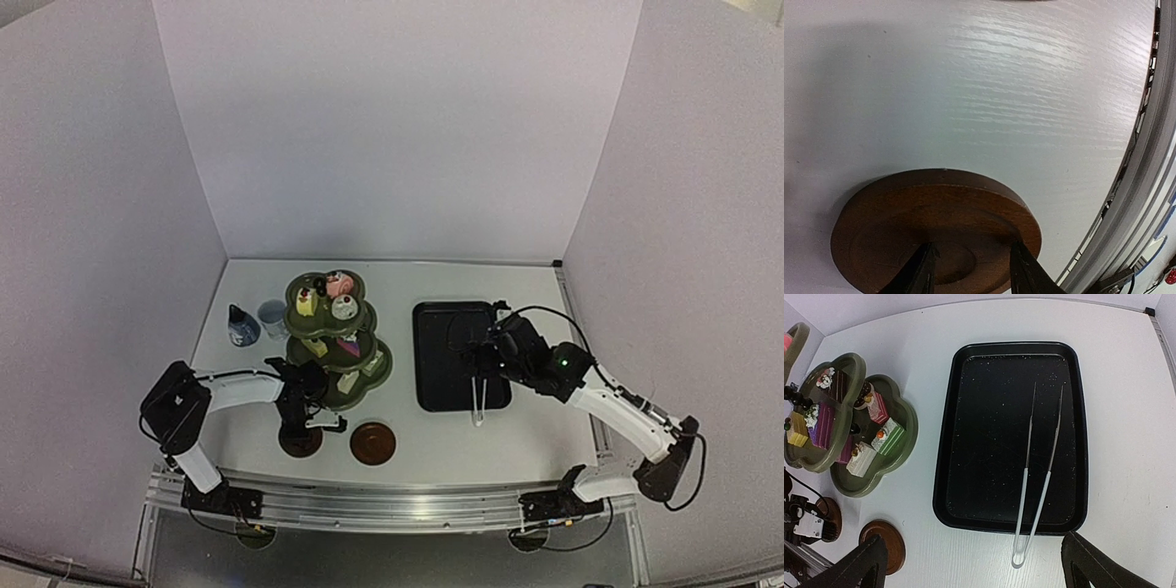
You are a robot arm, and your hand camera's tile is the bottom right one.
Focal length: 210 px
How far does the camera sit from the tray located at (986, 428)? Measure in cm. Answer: 36.5 centimetres.
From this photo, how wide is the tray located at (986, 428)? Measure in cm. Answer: 24.1 centimetres.
